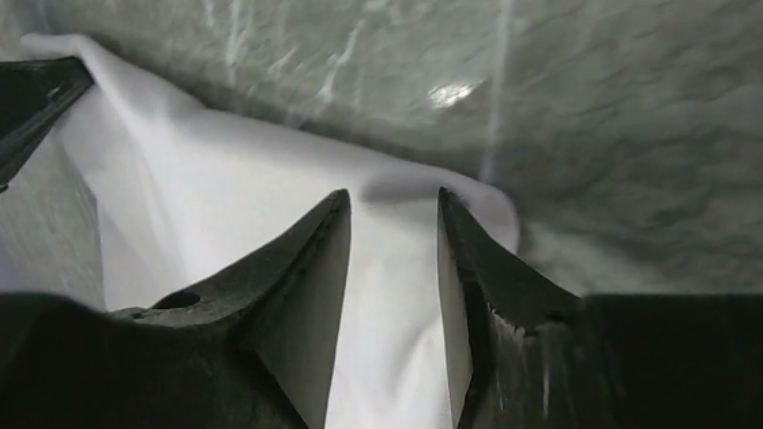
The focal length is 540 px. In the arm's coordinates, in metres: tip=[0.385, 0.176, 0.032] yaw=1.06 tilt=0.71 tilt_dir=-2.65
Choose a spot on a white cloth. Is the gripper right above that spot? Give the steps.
White cloth: pixel (196, 185)
Spot straight below the gripper: (415, 184)
Offset right in the image ≈ -0.105 m
Offset up in the image ≈ -0.037 m
Image right, in the arm's axes = (cos(yaw), sin(yaw)) = (cos(1.06), sin(1.06)) = (0.489, 0.872)
Image up, in the arm's axes = (-sin(yaw), cos(yaw)) = (-0.872, 0.489)
Move = offset right · image right + offset up · image up = -0.105 · (0.489, 0.872) + (-0.037) · (-0.872, 0.489) = (-0.019, -0.110) m
Target = tip + move = (0.385, 0.176) + (-0.019, -0.110) = (0.366, 0.066) m
Length of the move = √((-0.019)² + (-0.110)²) = 0.112 m
Lined up (within 0.02 m)? 0.112 ≥ 0.02, so no
